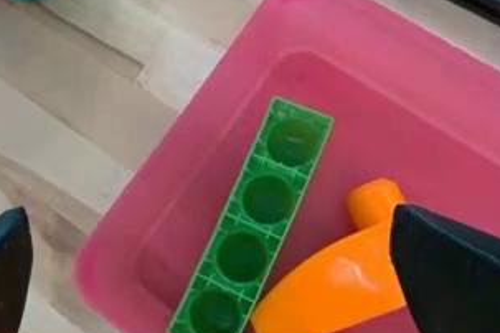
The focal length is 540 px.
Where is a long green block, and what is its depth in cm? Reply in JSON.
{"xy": [221, 295], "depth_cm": 25.2}
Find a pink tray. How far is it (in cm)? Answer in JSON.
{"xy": [494, 157], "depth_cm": 28.2}
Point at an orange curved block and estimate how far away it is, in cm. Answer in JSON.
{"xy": [339, 290], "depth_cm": 24.5}
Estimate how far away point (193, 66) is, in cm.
32.1
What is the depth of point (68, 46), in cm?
33.6
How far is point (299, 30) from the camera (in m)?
0.309
